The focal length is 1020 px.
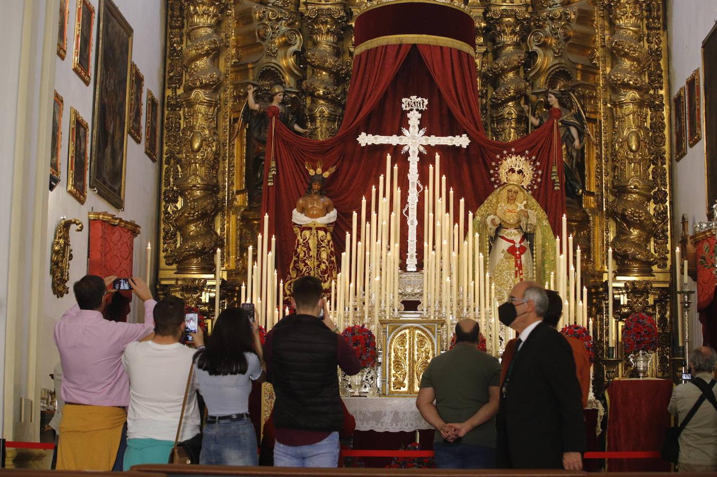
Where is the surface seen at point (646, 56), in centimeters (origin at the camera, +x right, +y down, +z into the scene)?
(398, -252, 1410)

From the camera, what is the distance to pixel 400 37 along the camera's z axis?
12969 mm

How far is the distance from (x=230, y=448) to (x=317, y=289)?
41.1 inches

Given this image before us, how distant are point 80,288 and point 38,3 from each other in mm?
2297

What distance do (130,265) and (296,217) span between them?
2.16m

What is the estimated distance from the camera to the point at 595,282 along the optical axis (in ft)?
45.6

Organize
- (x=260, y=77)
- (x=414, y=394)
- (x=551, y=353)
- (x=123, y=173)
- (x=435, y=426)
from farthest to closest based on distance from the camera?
1. (x=260, y=77)
2. (x=123, y=173)
3. (x=414, y=394)
4. (x=435, y=426)
5. (x=551, y=353)

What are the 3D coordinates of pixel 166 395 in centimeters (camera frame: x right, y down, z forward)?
(-110, 90, 586)

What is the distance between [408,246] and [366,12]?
3.89 metres

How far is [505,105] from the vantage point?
14.5 metres

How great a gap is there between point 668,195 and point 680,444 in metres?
7.22

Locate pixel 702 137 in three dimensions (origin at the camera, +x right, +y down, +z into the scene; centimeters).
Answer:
(428, -126, 1269)

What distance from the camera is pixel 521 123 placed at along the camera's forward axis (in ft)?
47.7

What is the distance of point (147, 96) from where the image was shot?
13.7 metres

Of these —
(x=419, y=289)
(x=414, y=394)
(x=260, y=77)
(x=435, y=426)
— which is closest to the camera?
(x=435, y=426)

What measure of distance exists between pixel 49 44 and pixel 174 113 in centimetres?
720

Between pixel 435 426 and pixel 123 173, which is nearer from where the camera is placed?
pixel 435 426

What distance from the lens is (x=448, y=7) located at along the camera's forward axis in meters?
12.9

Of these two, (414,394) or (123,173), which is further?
(123,173)

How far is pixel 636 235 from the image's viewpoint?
1381 centimetres

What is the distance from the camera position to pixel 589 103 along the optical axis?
14586 millimetres

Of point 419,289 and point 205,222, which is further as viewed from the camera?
point 205,222

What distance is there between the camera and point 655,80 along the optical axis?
14.4 metres
